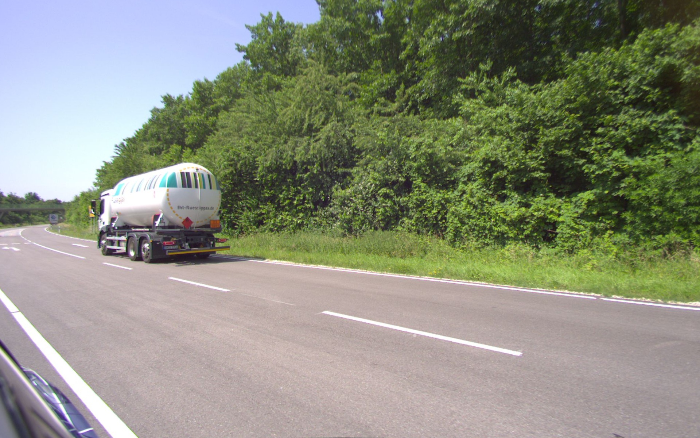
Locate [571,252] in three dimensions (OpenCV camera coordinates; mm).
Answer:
(7047, 1057, 11282)

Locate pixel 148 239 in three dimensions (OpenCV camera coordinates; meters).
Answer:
(-7.09, 0.78, 13.18)

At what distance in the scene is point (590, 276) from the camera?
852 cm

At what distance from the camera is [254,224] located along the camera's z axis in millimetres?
23190

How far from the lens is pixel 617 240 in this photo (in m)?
10.5

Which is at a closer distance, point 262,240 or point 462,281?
point 462,281

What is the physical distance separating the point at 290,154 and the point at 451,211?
30.9 ft

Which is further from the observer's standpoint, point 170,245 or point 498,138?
point 498,138

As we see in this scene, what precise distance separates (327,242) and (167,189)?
6718 mm

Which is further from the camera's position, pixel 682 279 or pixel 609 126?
pixel 609 126

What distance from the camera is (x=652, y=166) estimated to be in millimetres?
9732

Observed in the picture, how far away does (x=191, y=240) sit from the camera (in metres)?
12.5

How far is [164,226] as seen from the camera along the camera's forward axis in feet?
45.3

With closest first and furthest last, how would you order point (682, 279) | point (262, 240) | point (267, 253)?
point (682, 279)
point (267, 253)
point (262, 240)

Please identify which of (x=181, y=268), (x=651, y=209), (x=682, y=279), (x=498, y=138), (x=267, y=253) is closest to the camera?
(x=682, y=279)

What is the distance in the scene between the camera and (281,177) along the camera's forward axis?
68.2 ft

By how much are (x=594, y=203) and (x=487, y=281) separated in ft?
15.9

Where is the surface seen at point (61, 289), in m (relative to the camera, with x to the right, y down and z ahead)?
(-6.71, 1.64, 8.63)

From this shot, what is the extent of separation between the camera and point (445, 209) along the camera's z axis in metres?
14.5

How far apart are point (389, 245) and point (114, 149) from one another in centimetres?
3967

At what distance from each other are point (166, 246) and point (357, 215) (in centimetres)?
852

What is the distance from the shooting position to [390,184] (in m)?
16.5

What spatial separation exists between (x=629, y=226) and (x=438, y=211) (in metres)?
6.08
